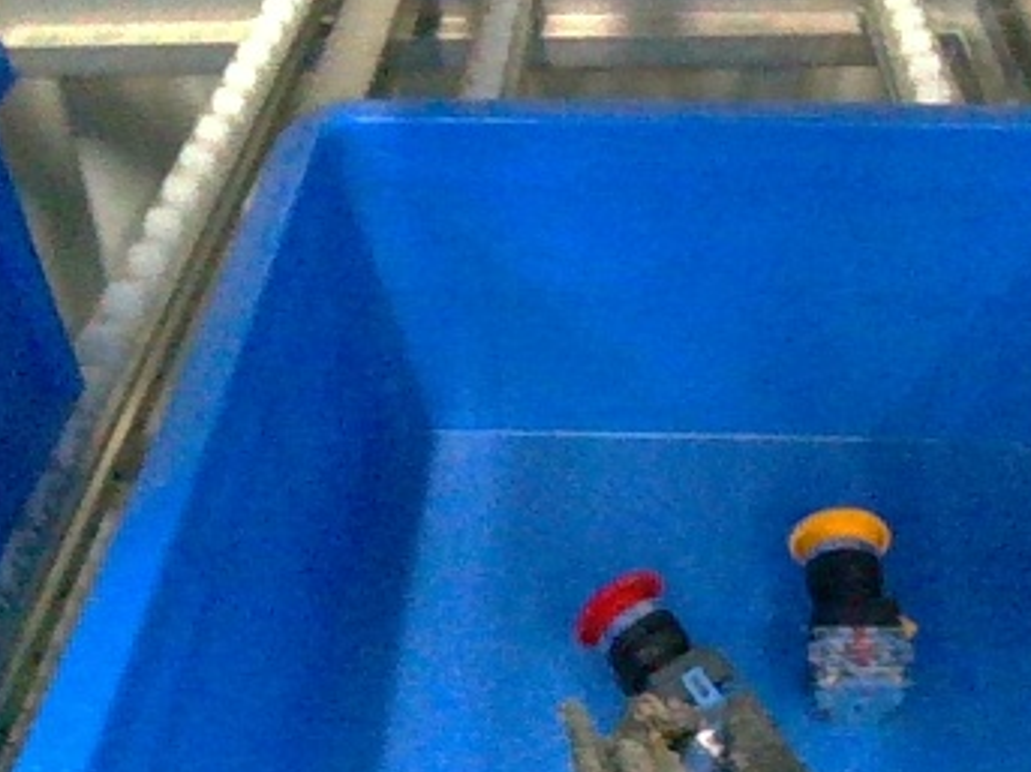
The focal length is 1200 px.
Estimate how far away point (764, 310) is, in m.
0.536
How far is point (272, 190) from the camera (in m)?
0.458
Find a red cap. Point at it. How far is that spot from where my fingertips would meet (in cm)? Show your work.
Where the fingertips would meet: at (684, 734), depth ~ 10.0 cm
Red cap: at (632, 587), depth ~ 47.0 cm
Forward = object depth - fingertip depth = 47.0 - 10.0 = 37.0 cm
Right of the fingertips ~ 0.9 cm
Down from the fingertips ~ 2.5 cm
Total distance = sqrt(forward**2 + right**2 + down**2) = sqrt(37.0**2 + 0.9**2 + 2.5**2) = 37.1 cm
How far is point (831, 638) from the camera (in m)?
0.455
